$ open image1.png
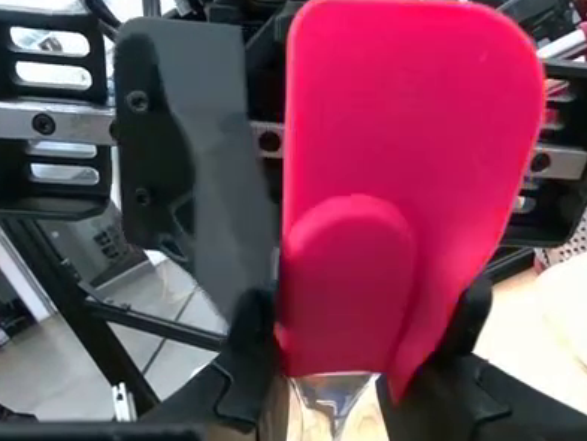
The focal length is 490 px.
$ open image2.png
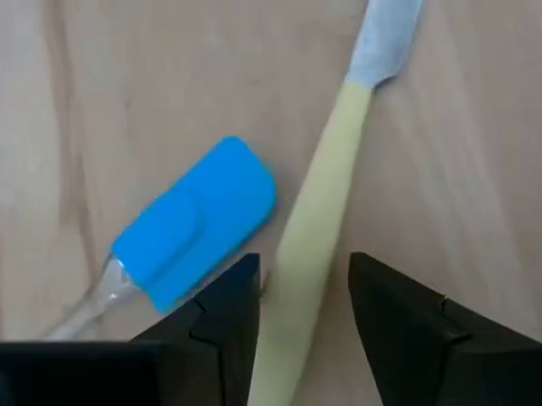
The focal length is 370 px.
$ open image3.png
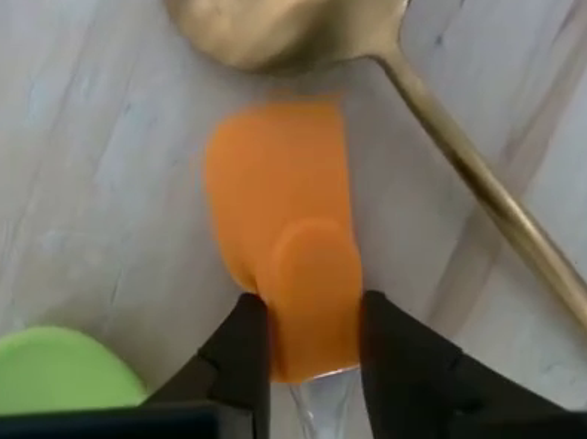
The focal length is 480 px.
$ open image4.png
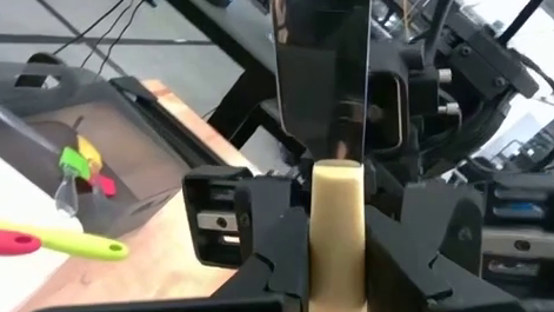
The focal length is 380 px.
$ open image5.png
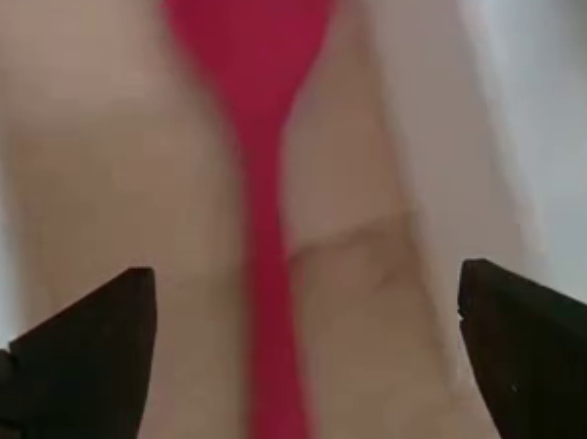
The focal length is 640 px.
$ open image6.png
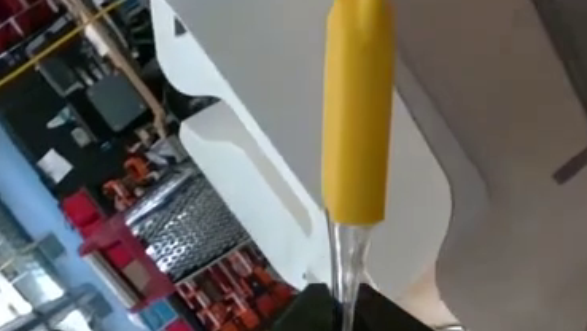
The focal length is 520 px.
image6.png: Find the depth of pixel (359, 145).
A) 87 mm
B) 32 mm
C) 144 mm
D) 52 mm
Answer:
A
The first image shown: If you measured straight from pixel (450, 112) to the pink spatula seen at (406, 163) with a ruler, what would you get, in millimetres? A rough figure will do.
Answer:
8 mm.
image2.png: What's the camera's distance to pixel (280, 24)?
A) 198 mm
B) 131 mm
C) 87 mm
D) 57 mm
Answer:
B
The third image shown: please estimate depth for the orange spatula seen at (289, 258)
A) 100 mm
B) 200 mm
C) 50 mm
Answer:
A
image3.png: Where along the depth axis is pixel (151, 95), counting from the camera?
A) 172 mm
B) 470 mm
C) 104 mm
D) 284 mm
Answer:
C
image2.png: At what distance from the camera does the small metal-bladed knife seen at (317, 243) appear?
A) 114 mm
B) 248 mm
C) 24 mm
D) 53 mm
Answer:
A
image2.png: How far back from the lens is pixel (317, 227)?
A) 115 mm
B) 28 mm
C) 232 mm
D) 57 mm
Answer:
A
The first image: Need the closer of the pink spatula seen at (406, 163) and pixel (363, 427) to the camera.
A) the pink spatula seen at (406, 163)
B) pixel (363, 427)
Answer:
A
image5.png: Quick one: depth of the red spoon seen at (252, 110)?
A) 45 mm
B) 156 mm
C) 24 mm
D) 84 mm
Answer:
B
